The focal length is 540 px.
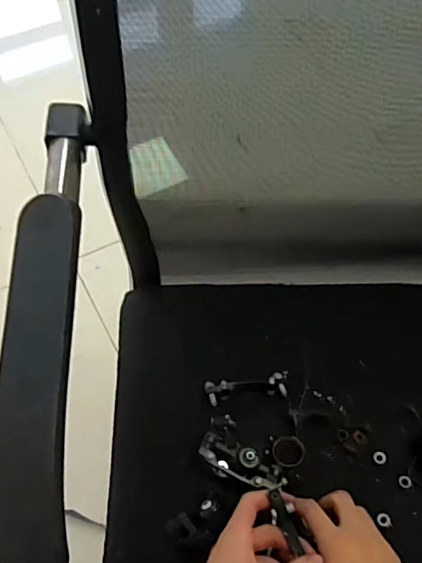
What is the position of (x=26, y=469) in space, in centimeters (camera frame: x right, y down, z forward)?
(-11.5, 11.7, 32.0)

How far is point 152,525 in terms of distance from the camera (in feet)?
1.541

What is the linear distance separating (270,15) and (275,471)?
0.424 m

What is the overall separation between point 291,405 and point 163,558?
20.0 cm

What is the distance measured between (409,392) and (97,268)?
31.10 inches

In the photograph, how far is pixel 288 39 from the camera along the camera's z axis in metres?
0.562

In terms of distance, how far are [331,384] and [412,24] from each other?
33.6 centimetres

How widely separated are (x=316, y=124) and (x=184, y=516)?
414 millimetres

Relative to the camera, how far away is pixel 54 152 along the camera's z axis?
479 millimetres

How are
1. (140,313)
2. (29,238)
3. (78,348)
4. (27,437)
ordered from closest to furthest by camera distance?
(27,437) < (29,238) < (140,313) < (78,348)

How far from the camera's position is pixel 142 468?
51.0 cm

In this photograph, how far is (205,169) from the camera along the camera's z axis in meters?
0.612

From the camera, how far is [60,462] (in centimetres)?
32.7

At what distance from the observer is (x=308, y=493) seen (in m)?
0.492

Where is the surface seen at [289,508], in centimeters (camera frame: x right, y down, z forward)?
(6.7, 19.3, 42.4)

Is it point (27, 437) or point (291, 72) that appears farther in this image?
point (291, 72)

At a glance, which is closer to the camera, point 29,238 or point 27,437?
point 27,437

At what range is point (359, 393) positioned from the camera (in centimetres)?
55.6

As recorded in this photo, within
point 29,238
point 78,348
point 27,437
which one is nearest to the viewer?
point 27,437

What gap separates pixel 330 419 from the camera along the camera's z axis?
530 millimetres

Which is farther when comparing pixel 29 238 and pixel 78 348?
pixel 78 348

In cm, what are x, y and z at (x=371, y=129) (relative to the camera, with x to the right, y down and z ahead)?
(16.2, -14.5, 57.5)

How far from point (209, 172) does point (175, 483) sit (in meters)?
0.331
